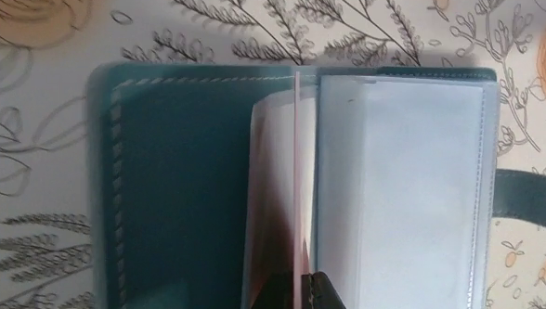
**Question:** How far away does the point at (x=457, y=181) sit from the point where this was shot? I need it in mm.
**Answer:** 138 millimeters

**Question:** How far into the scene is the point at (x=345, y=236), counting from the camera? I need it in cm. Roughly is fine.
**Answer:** 13 centimeters

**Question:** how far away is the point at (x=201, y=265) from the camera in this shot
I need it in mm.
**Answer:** 117 millimeters

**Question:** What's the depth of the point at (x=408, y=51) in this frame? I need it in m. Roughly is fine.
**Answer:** 0.14 meters

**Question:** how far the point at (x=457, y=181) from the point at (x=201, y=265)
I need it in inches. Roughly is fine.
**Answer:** 4 inches

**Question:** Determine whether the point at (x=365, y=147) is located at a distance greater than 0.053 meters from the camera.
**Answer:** yes

